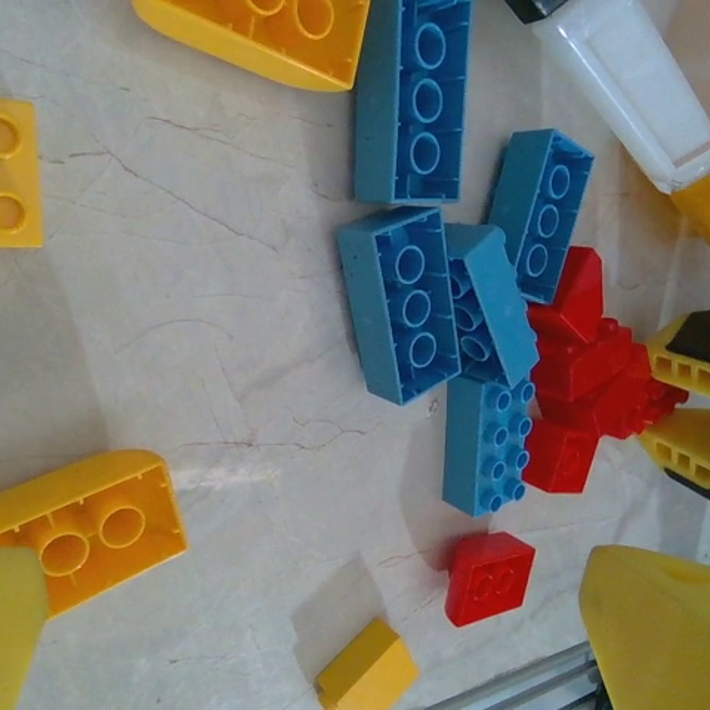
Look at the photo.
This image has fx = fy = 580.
measured fingertip distance to the small yellow brick at pixel (367, 669) (cm) ... 18.3
the curved yellow brick at pixel (64, 524) separation from fingertips (cm) ... 8.9
